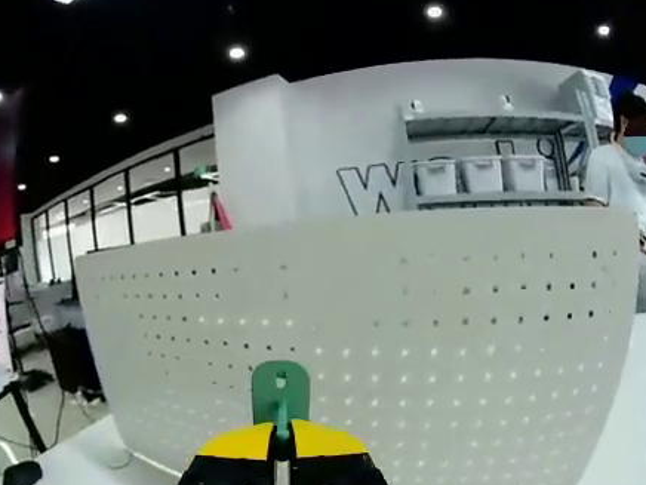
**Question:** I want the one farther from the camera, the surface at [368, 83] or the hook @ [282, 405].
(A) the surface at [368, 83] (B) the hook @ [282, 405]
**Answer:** (A)

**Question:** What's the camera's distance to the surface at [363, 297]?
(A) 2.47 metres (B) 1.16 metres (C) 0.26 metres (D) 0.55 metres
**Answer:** (C)

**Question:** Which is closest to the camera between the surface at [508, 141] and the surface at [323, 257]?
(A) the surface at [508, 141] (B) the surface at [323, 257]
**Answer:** (B)

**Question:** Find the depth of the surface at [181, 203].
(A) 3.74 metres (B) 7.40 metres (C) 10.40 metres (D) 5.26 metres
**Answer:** (A)

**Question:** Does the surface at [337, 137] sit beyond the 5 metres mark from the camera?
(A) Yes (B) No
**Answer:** (B)

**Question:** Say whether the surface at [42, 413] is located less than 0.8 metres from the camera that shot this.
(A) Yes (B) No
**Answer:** (B)

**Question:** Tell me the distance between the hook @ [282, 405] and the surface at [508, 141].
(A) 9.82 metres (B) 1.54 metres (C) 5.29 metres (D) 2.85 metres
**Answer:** (D)

